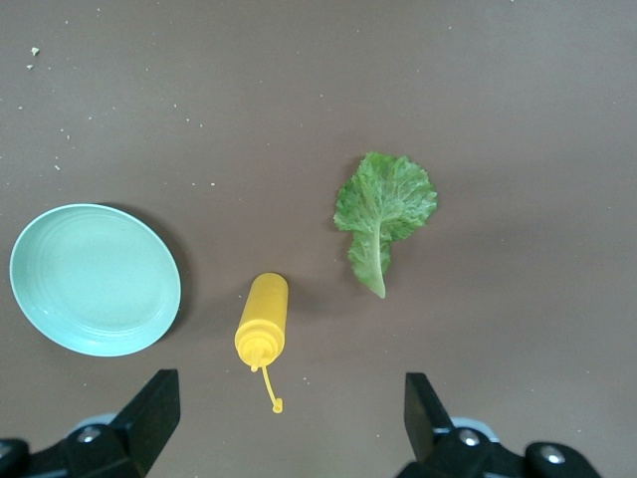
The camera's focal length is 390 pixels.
If the lettuce leaf and the mustard bottle at (260, 338) are sorted by x with reverse=False, which ends up last, the lettuce leaf or the mustard bottle at (260, 338)? the lettuce leaf
Using the usual image convention with the origin at the top-left corner, which has a smaller row index: the mustard bottle at (260, 338) or the lettuce leaf? the lettuce leaf
If a level laser beam moves upward across the image from its bottom, which of the mustard bottle at (260, 338) or the lettuce leaf does it cross first? the mustard bottle
If the image were flipped only top to bottom, which side of the mustard bottle at (260, 338) would the lettuce leaf be on, right or left? right
